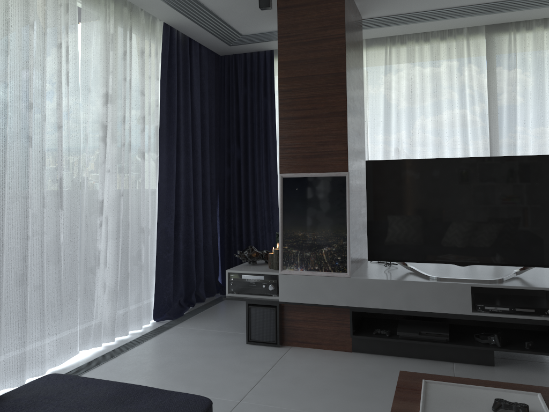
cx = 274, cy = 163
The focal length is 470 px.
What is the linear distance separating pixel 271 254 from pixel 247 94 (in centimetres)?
213

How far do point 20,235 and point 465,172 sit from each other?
2760 mm

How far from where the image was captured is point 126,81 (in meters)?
3.69

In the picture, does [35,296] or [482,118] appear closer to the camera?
[35,296]

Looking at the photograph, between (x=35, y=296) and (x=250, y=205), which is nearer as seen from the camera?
(x=35, y=296)

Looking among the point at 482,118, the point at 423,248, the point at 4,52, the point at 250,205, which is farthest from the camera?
the point at 250,205

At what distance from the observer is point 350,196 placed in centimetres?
327

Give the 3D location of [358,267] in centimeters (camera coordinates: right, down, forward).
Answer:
(62, 76, 349)

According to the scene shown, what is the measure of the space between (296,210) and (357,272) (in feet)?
2.03

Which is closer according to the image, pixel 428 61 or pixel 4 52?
pixel 4 52

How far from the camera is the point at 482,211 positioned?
10.1ft

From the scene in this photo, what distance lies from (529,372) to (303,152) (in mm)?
1925

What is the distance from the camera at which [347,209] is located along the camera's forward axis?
3.19 meters

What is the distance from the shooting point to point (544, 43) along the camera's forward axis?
13.8ft

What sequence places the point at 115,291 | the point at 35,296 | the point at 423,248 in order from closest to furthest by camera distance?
the point at 35,296 → the point at 423,248 → the point at 115,291

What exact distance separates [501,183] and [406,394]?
1.79 meters

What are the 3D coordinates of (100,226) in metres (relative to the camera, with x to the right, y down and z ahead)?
(-1.20, 0.43, 3.28)

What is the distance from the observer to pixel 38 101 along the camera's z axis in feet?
9.42

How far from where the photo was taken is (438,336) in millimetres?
2949

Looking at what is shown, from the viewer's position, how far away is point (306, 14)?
3383mm

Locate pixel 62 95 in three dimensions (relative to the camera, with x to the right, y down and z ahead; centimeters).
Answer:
(-136, -44, 305)

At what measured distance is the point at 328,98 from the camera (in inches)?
130

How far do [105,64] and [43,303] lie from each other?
164cm
